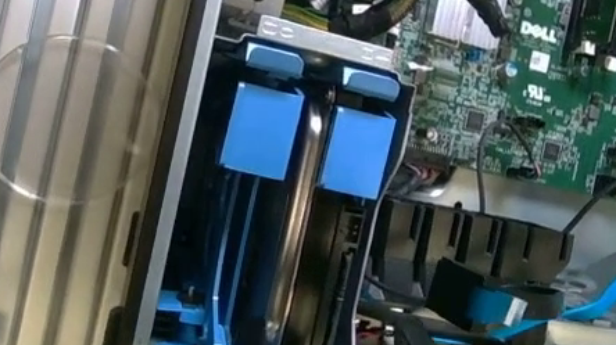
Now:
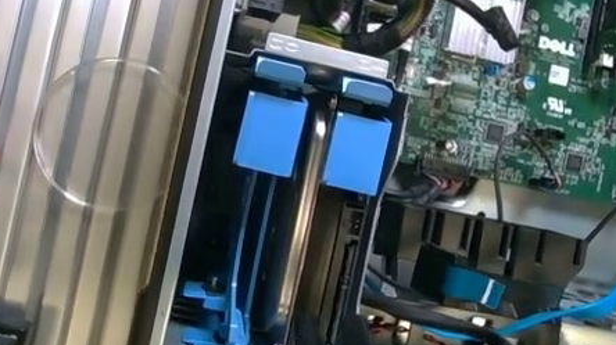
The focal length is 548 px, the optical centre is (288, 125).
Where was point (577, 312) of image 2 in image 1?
[574, 313]
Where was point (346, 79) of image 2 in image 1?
[347, 70]
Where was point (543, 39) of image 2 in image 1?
[525, 24]
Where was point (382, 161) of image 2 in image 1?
[384, 161]
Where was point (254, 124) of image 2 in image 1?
[244, 119]
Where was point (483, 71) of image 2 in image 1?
[465, 56]
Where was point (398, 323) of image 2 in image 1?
[385, 327]
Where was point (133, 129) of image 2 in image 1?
[90, 114]
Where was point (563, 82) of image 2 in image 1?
[544, 69]
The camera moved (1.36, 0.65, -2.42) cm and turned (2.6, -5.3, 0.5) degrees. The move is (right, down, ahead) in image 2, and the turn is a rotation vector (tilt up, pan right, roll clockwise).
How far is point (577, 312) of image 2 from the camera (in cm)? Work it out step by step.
Match in image 1: (574, 313)
Lens distortion: small
Without the rotation = (574, 313) rotated by (-2.6, 5.3, -0.5) degrees = (650, 350)
Shift in x = 650 - 577 = 73 px
Pixels from centre = 650 - 288 = 362 px
Depth = (focal length * move right - pixels from centre * move ahead) / shift = (548 * 1.36 - 362 * (-2.42)) / 73 = (745.28 - (-876.04)) / 73 = 1621.32 / 73 = 22.2 cm
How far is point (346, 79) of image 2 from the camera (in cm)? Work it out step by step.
Match in image 1: (347, 70)
Lens distortion: small
Without the rotation = (347, 70) rotated by (-2.6, 5.3, -0.5) degrees = (398, 94)
Shift in x = 398 - 346 = 52 px
Pixels from centre = 398 - 288 = 110 px
Depth = (focal length * move right - pixels from centre * move ahead) / shift = (548 * 1.36 - 110 * (-2.42)) / 52 = (745.28 - (-266.2)) / 52 = 1011.48 / 52 = 19.5 cm
